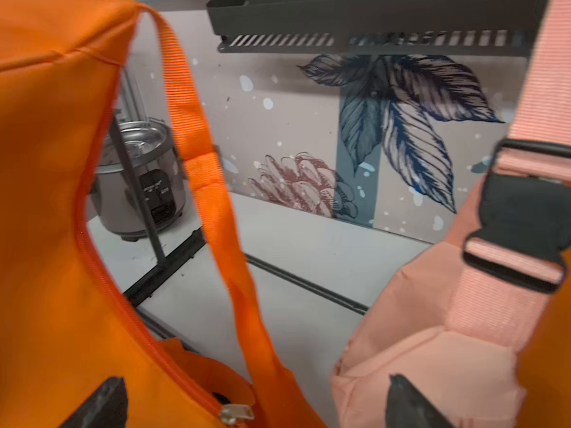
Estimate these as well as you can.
The surface at (x=341, y=247) appears at a camera distance of 24.5 inches.
The distance from the camera to the surface at (x=369, y=230) comes out to 25.8 inches.
The surface at (x=318, y=63) lies at roughly 23.0 inches from the camera.
Between the surface at (x=435, y=413) and the surface at (x=118, y=361), the object deeper in the scene is the surface at (x=118, y=361).
The surface at (x=118, y=361) and the surface at (x=318, y=63) sit about 21.5 inches from each other.
